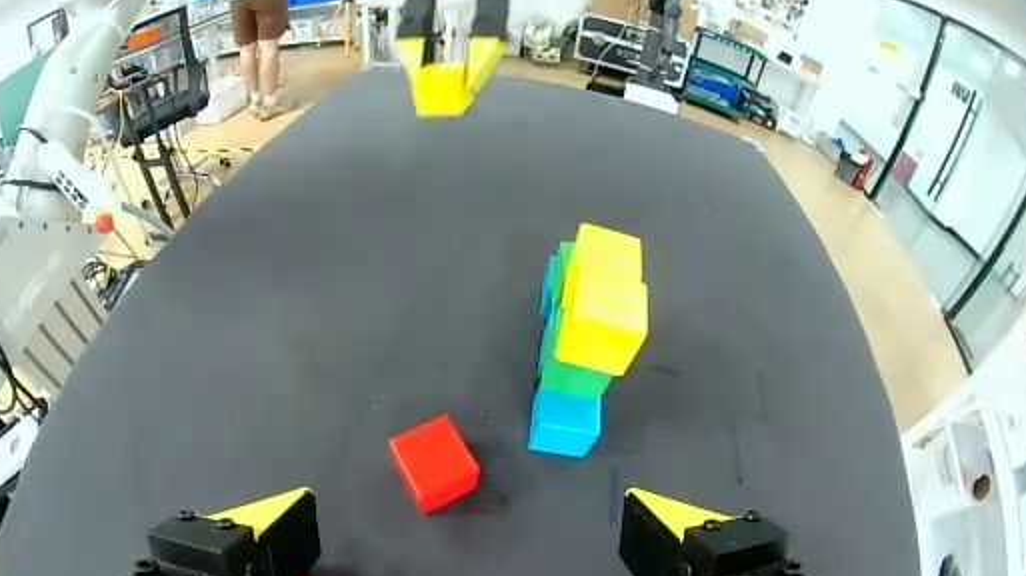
Suppose the red cube at (439, 471) and the yellow cube at (607, 317) trade spots. Would the red cube at (439, 471) then be the one farther right in the image?
Yes

For a loop over y counting down from height-1 in top-left-origin pixel coordinates, which is reached first, the yellow cube at (607, 317) or the red cube at (439, 471)?
The red cube

If I tell someone standing where the camera is to look left of the red cube at (439, 471) to find the yellow cube at (607, 317), is that correct advice?
No

